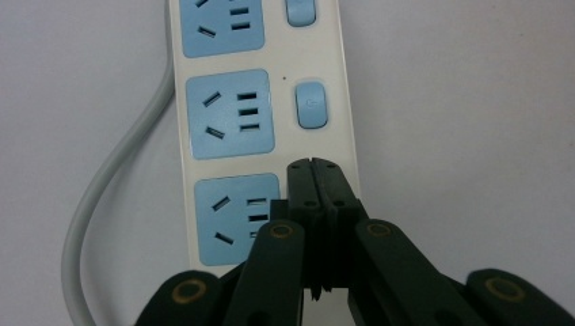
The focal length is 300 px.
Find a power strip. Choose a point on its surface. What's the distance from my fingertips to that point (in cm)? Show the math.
Where the fingertips would meet: pixel (312, 182), depth ≈ 11.4 cm
Power strip: pixel (262, 93), depth ≈ 12.0 cm
Forward = object depth - fingertip depth = 12.0 - 11.4 = 0.6 cm
Right of the fingertips ≈ -2.0 cm
Down from the fingertips ≈ -3.6 cm
Total distance = √(forward² + right² + down²) = √(0.6² + (-2.0)² + (-3.6)²) = 4.2 cm
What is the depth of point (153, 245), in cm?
14.9
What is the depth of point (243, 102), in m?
0.120
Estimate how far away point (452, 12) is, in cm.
14.6
